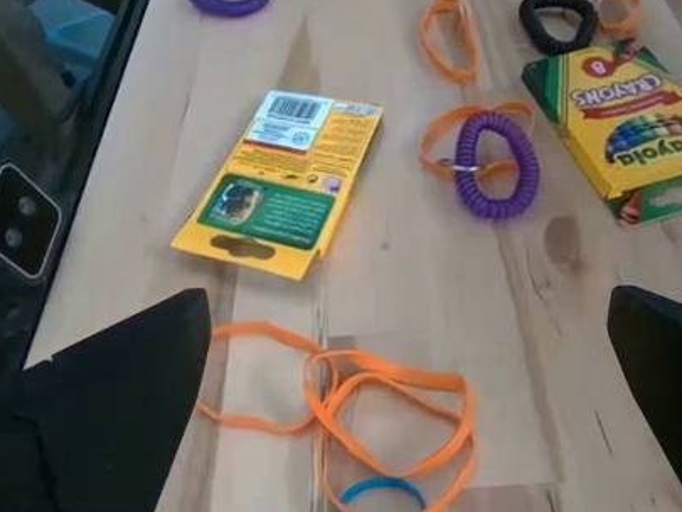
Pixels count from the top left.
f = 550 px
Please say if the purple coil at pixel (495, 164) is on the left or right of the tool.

Right.

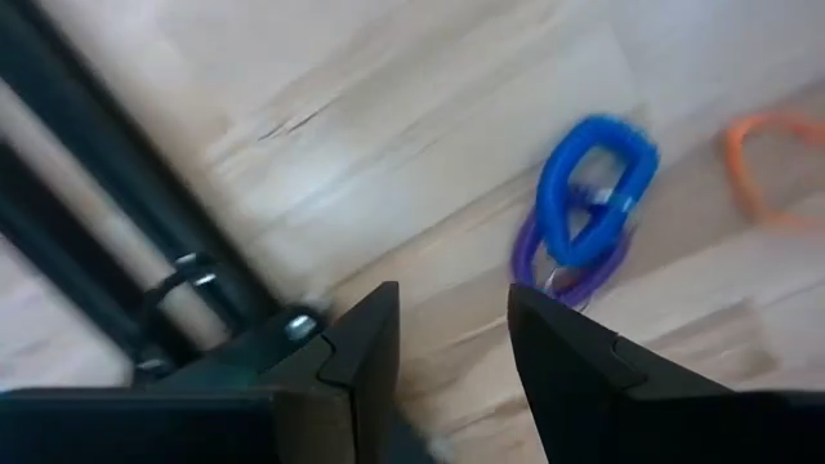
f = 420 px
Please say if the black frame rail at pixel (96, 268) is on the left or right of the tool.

Left.

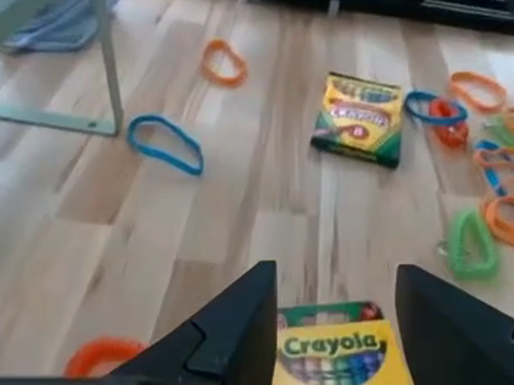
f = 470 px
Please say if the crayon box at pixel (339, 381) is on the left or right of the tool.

Right.

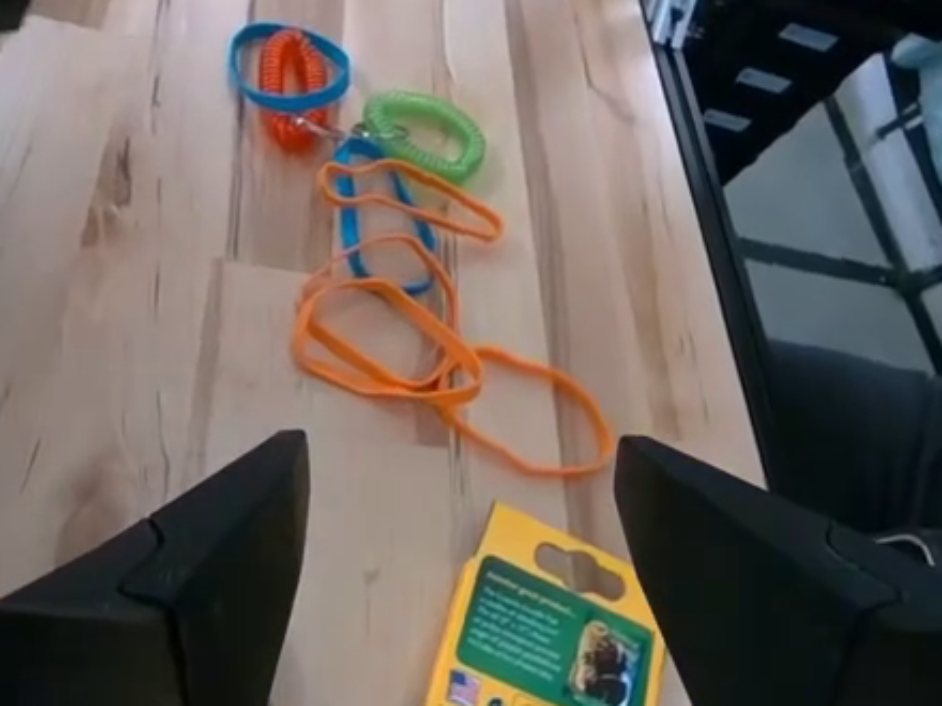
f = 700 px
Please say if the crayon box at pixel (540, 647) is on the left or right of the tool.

Right.

